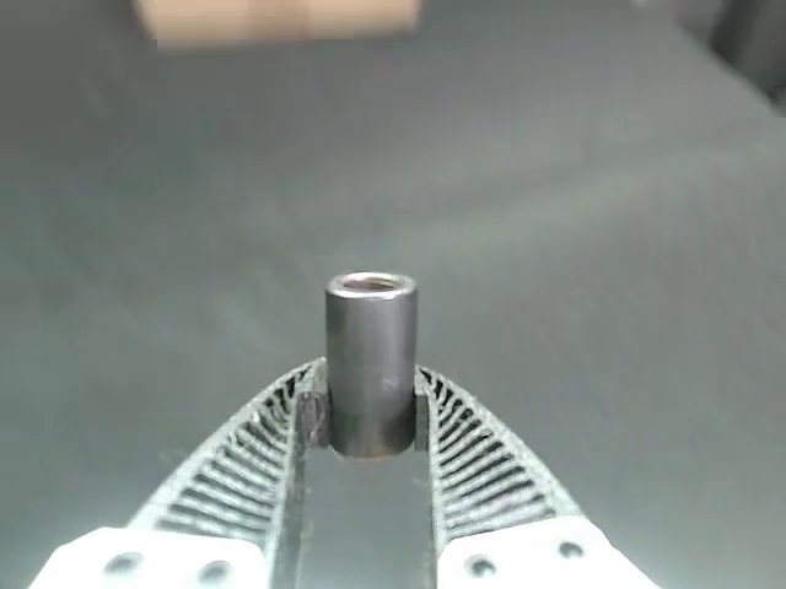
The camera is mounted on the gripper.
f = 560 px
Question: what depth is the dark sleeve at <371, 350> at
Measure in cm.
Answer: 11.7

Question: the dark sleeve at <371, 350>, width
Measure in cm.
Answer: 1.9

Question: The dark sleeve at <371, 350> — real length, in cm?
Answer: 4.1

